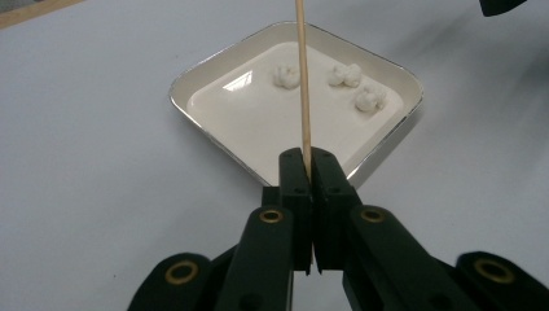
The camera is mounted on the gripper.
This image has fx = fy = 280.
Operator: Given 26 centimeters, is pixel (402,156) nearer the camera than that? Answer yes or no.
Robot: Yes.
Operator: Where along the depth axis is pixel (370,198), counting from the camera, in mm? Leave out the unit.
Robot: 174
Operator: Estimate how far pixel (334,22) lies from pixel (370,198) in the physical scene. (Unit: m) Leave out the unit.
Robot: 0.212
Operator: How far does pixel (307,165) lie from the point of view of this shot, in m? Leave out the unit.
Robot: 0.094
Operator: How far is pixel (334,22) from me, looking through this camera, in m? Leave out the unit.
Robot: 0.301
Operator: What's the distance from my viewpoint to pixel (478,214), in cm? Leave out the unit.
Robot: 16.7
